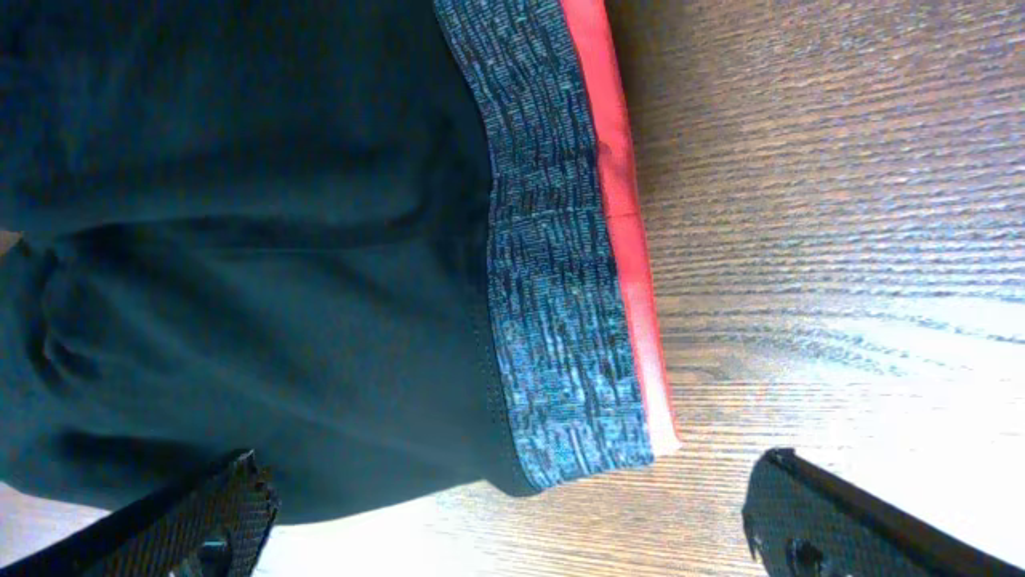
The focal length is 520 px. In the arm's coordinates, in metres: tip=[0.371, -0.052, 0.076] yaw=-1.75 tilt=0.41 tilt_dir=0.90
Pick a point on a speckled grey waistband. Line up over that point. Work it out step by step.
Speckled grey waistband: pixel (574, 403)
Where the gripper would land: (570, 380)
Gap right in the picture ≈ 0.001 m
Gap up in the picture ≈ -0.006 m
Picture right, in the arm's axes = (cos(yaw), sin(yaw)) = (cos(-1.75), sin(-1.75)) = (-0.178, -0.984)
Picture up, in the arm's axes = (-sin(yaw), cos(yaw)) = (0.984, -0.178)
Move = gap right × picture right + gap up × picture up = 0.001 × (-0.178, -0.984) + (-0.006) × (0.984, -0.178) = (-0.006, 0.000) m
Goal = tip + move = (0.371, -0.052) + (-0.006, 0.000) = (0.365, -0.052) m
Distance to move = √((-0.006)² + 0.000²) = 0.006 m
Lined up before the move (within 0.02 m)? 0.006 < 0.02, so yes
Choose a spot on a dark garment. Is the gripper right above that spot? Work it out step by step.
Dark garment: pixel (258, 279)
Where the gripper would land: (570, 380)
Gap right in the picture ≈ -0.124 m
Gap up in the picture ≈ 0.013 m
Picture right, in the arm's axes = (cos(yaw), sin(yaw)) = (cos(-1.75), sin(-1.75)) = (-0.178, -0.984)
Picture up, in the arm's axes = (-sin(yaw), cos(yaw)) = (0.984, -0.178)
Move = gap right × picture right + gap up × picture up = -0.124 × (-0.178, -0.984) + 0.013 × (0.984, -0.178) = (0.035, 0.120) m
Goal = tip + move = (0.371, -0.052) + (0.035, 0.120) = (0.406, 0.068) m
Distance to move = √(0.035² + 0.120²) = 0.125 m
Lined up (within 0.02 m)? 0.125 ≥ 0.02, so no
